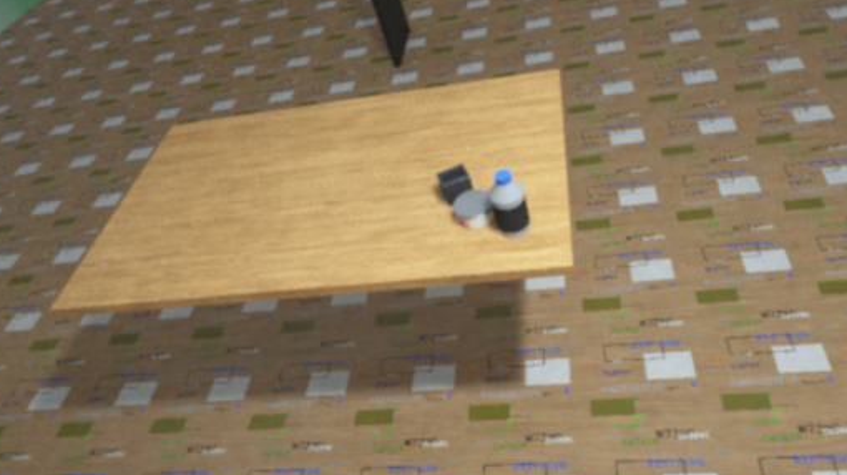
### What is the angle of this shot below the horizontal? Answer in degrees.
44

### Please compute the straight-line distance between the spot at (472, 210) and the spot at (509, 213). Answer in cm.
10

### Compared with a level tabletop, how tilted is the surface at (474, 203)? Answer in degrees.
0

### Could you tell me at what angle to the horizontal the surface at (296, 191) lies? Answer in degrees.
0

